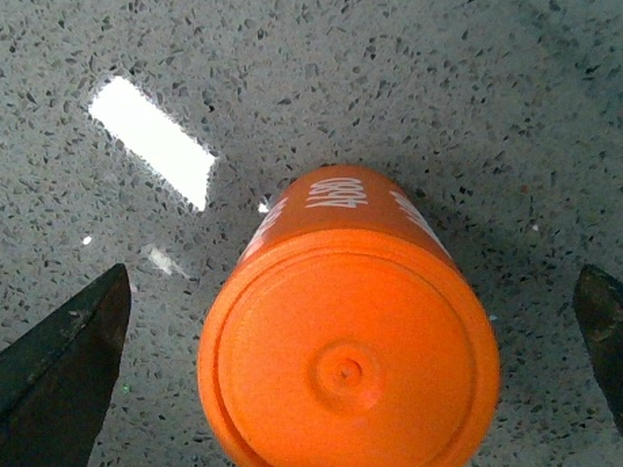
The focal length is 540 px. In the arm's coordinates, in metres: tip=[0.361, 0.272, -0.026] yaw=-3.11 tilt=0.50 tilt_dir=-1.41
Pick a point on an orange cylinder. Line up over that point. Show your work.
Orange cylinder: at (349, 355)
Where the gripper would land: (340, 278)
Error right in the image ~ 0.001 m
Error up in the image ~ -0.005 m
Image right, in the arm's axes = (cos(yaw), sin(yaw)) = (cos(-3.11), sin(-3.11)) = (-1.000, -0.032)
Image up, in the arm's axes = (-sin(yaw), cos(yaw)) = (0.032, -1.000)
Move = error right * image right + error up * image up = 0.001 * (-1.000, -0.032) + (-0.005) * (0.032, -1.000) = (-0.001, 0.005) m
Target = tip + move = (0.361, 0.272) + (-0.001, 0.005) = (0.360, 0.277) m
Length of the move = sqrt((-0.001)**2 + 0.005**2) = 0.005 m
Already lined up (within 0.02 m)? 0.005 < 0.02, so yes
